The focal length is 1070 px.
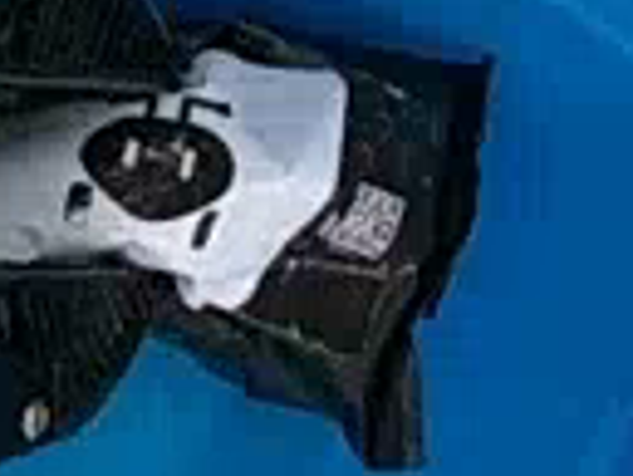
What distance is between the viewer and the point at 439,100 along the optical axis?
0.21 metres

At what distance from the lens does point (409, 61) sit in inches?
8.37

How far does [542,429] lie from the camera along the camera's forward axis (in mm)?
231

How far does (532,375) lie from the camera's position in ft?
0.77

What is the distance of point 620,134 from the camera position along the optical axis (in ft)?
0.74

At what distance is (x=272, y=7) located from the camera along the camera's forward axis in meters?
0.21

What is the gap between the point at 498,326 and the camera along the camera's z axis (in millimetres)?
244

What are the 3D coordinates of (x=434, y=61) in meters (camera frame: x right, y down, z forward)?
(0.024, -0.036, 0.214)

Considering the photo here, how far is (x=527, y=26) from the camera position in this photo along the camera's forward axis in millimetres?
197

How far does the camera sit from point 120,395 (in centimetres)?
25.0

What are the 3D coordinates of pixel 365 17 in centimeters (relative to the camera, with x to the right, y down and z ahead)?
(1.0, -4.4, 20.9)

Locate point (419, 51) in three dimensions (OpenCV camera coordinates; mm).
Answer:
(21, -38, 215)
